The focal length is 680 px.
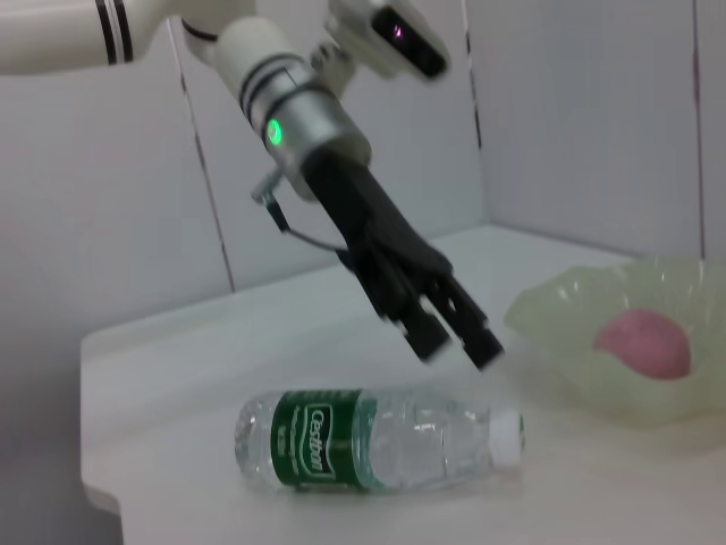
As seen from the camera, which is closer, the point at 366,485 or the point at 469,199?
the point at 366,485

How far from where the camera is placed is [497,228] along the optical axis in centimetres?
103.5

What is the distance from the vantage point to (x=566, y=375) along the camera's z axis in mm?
500

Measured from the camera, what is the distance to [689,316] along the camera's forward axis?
557 mm

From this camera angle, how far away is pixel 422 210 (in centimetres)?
101.3

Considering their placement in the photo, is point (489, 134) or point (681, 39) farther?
point (489, 134)

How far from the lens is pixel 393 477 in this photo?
410mm

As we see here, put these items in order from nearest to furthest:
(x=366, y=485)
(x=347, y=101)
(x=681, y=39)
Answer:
(x=366, y=485) → (x=681, y=39) → (x=347, y=101)

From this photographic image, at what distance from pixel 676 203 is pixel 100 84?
657mm

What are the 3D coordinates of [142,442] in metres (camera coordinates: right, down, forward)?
(-0.182, 0.134, 0.553)

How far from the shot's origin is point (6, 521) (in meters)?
0.865

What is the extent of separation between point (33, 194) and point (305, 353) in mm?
396

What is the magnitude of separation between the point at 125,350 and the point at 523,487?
0.526m

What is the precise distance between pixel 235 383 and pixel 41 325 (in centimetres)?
34.7

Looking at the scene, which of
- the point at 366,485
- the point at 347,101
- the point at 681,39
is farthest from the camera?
the point at 347,101

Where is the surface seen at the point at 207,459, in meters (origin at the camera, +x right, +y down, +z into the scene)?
(-0.120, 0.136, 0.508)

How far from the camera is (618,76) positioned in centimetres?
73.3

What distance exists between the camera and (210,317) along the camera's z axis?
85.1 cm

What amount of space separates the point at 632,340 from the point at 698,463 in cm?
10.1

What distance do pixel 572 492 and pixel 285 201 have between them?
62.3 cm

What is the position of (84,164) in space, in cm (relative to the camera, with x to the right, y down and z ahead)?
(-34.2, -13.2, 82.8)

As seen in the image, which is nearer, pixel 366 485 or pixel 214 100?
pixel 366 485

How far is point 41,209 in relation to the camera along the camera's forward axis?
82.0cm
